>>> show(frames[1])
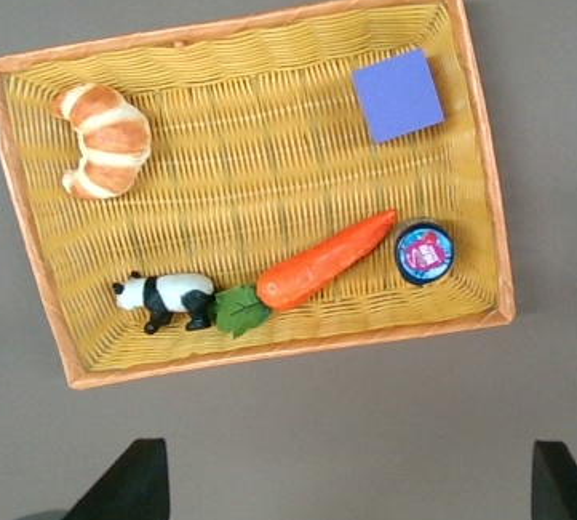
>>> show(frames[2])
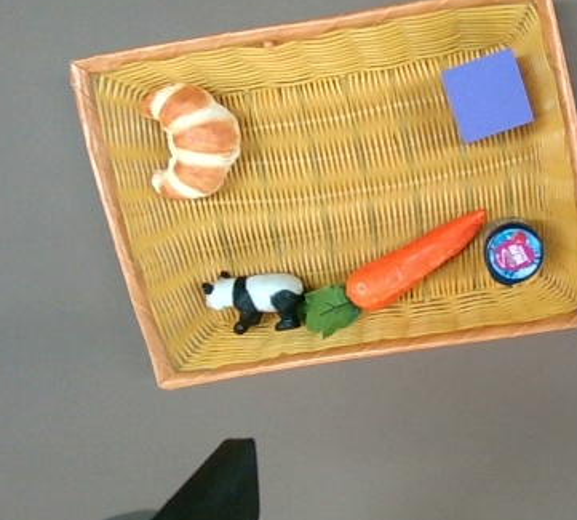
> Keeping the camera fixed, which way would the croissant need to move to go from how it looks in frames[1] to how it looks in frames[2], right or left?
right
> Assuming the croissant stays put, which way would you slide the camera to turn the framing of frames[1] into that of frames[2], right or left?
left
